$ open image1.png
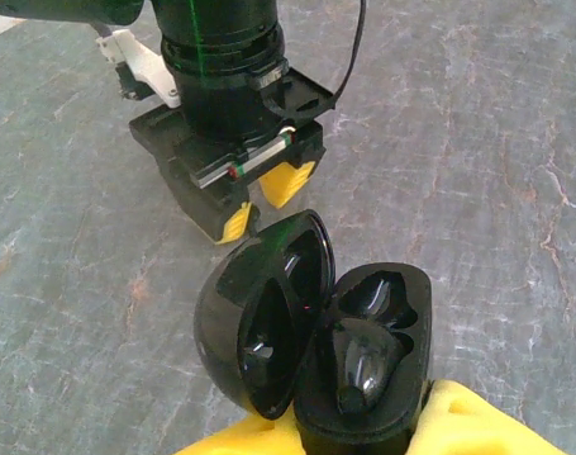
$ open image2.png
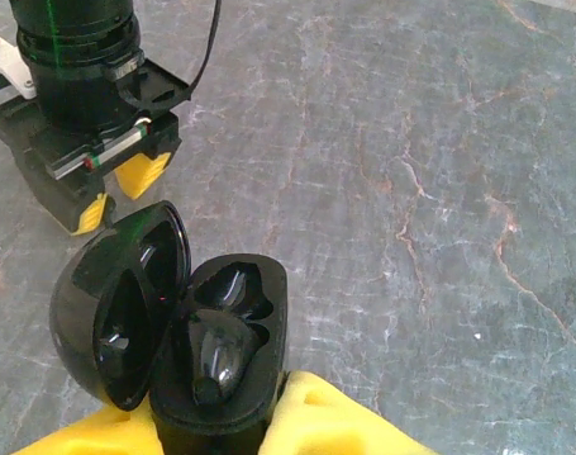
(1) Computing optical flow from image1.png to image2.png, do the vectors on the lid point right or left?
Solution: Left
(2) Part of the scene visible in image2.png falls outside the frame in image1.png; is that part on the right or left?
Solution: Right
